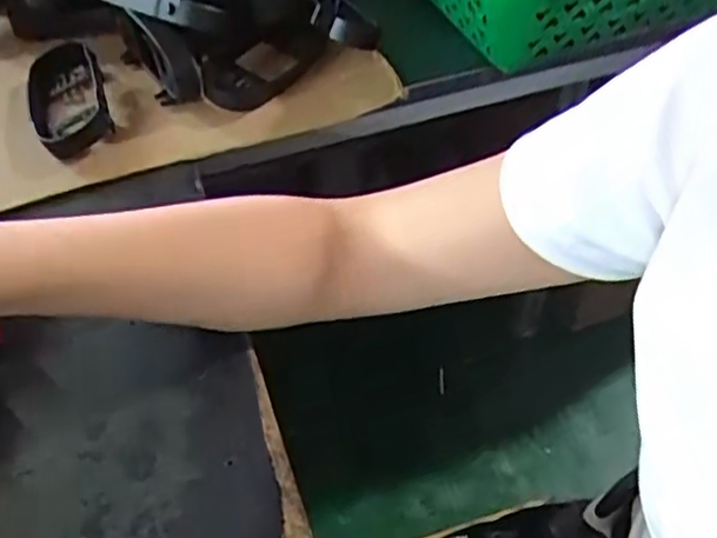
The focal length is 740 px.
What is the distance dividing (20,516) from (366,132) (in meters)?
0.366

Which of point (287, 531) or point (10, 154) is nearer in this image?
point (287, 531)

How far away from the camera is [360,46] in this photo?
21.54 inches

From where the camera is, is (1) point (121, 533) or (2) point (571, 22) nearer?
(1) point (121, 533)

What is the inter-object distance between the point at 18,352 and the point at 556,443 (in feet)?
2.914

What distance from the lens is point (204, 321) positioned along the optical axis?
0.363 m

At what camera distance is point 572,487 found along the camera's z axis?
109.2 centimetres

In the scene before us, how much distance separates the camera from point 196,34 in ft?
1.582

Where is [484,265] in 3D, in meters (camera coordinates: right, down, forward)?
(0.060, -0.002, 0.354)

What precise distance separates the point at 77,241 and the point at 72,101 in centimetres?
24.3

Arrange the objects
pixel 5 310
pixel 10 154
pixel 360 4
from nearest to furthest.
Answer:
pixel 5 310, pixel 10 154, pixel 360 4

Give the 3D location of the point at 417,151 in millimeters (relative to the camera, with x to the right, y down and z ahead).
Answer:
(48, -96, 605)

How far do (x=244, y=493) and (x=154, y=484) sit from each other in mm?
40

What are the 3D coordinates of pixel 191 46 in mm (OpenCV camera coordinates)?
(-114, -152, 504)

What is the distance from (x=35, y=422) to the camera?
1.129 feet

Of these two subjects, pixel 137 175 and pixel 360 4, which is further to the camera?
pixel 360 4

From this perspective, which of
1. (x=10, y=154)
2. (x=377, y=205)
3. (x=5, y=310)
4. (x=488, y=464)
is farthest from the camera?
(x=488, y=464)

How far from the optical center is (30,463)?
0.333 m

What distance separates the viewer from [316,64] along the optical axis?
51.3 centimetres

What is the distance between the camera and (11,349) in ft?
1.206

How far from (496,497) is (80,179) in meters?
0.833

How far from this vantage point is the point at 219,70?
0.515 m

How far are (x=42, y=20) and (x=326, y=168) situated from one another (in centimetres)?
24.9
